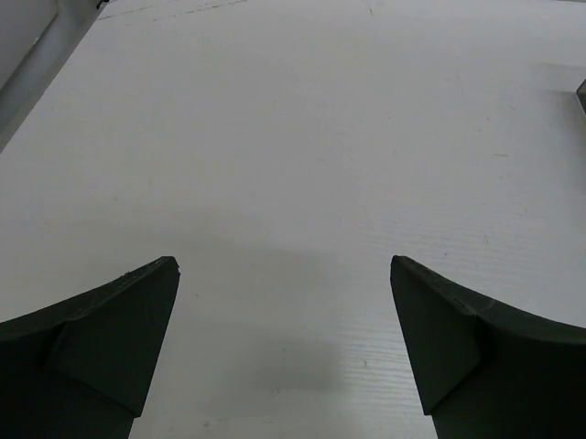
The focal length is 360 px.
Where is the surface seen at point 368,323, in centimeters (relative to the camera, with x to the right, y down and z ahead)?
(4.4, 5.9, 21.4)

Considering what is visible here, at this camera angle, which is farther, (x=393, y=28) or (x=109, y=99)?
(x=393, y=28)

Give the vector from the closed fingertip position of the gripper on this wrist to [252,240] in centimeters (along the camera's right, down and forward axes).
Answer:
(-2.3, -0.5, 9.1)

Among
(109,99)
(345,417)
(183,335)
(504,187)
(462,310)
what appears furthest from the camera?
(109,99)

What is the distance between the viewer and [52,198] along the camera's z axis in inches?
10.02

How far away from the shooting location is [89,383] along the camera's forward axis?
88 mm

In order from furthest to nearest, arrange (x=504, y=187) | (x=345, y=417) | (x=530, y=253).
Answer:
1. (x=504, y=187)
2. (x=530, y=253)
3. (x=345, y=417)

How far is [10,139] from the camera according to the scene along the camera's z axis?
0.928 feet

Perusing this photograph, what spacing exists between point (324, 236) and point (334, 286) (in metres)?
0.037

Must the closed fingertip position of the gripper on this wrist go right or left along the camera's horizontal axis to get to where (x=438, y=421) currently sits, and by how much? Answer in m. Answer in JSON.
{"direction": "right", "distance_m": 0.047}

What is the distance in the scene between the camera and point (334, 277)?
0.229 metres

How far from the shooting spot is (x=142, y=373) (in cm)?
11.8

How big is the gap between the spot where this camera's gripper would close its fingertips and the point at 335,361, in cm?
8.5

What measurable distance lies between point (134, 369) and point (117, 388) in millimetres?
10

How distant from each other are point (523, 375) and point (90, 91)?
1.206ft

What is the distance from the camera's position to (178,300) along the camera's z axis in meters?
0.218

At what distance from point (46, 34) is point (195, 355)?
491mm

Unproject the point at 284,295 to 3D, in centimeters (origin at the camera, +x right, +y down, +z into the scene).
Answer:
(-0.7, 4.4, 22.2)

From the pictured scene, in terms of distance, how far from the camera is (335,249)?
239 mm

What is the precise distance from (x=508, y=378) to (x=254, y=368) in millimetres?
155

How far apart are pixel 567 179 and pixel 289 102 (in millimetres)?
232

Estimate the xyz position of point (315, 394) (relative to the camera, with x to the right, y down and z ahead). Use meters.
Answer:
(0.011, 0.092, 0.193)

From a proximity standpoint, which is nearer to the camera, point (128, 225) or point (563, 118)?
point (128, 225)

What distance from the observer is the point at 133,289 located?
0.111 m

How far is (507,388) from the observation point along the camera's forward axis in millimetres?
68

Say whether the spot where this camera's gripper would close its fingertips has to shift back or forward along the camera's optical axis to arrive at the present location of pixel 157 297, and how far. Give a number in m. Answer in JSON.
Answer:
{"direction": "back", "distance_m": 0.019}

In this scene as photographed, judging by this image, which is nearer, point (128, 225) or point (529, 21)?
point (128, 225)
